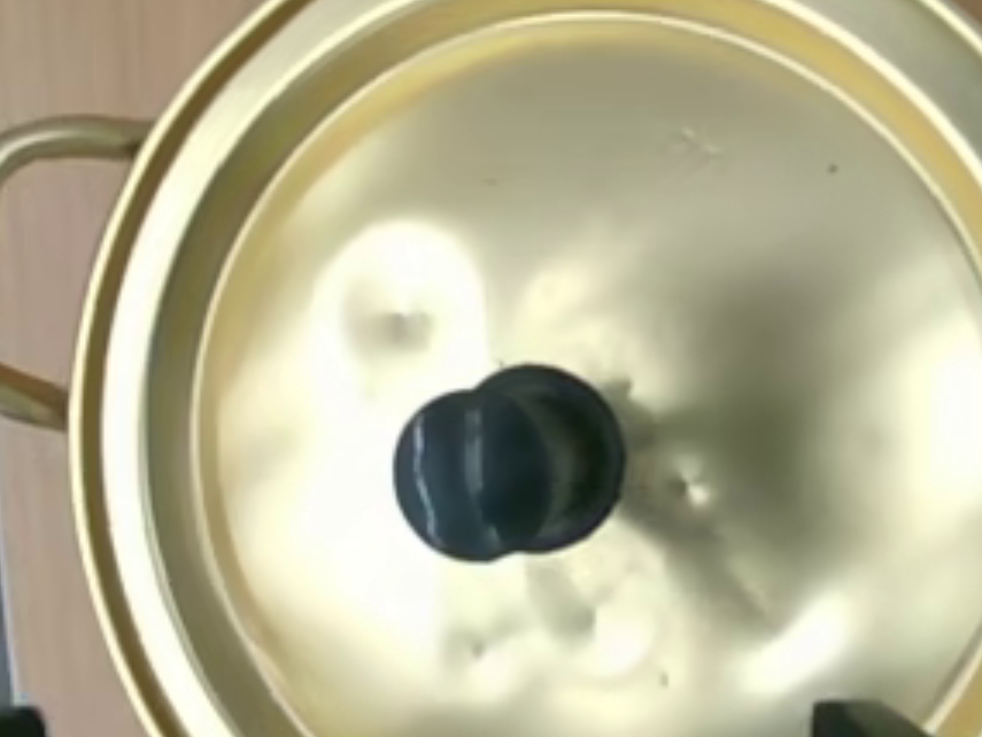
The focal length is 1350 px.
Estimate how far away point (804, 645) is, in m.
0.19
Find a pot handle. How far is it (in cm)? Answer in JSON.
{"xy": [12, 390], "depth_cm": 21.8}
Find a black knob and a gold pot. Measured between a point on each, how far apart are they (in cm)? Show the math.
Black knob: pixel (508, 466), depth ≈ 16.8 cm
Gold pot: pixel (615, 346), depth ≈ 19.7 cm
Offset in the image plane ≈ 2.2 cm
Depth offset = 19.7 - 16.8 = 2.9 cm
Distance = √(offset in the image plane² + depth offset²) = √(2.2² + 2.9²) = 3.6 cm
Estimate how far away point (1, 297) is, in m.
0.32
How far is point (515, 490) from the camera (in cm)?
16.8
